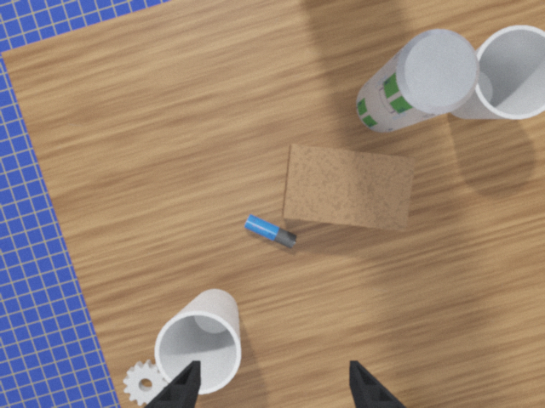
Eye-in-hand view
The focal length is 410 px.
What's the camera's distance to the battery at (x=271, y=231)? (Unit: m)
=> approx. 0.384 m
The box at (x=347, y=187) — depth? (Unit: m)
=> approx. 0.350 m
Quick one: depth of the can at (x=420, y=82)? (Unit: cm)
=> approx. 25.5 cm
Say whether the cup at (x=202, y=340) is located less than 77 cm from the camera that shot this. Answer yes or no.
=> yes
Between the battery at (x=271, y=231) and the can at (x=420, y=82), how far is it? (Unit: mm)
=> approx. 190 mm
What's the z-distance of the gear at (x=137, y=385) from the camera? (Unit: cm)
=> approx. 40.2 cm
